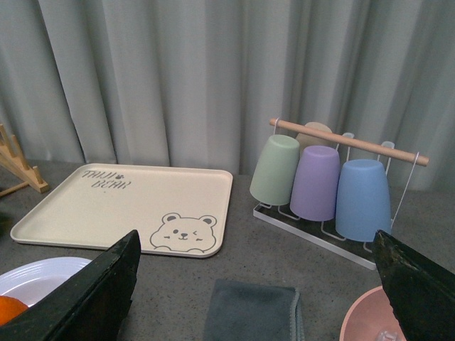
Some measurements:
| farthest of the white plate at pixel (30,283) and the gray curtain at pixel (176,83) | the gray curtain |
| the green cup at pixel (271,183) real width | 6 cm |
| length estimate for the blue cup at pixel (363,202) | 12 cm |
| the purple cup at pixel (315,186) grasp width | 6 cm |
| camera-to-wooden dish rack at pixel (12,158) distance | 62 cm |
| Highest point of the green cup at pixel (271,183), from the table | 16 cm |
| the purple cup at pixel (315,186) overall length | 12 cm |
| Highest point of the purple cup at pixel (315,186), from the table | 16 cm |
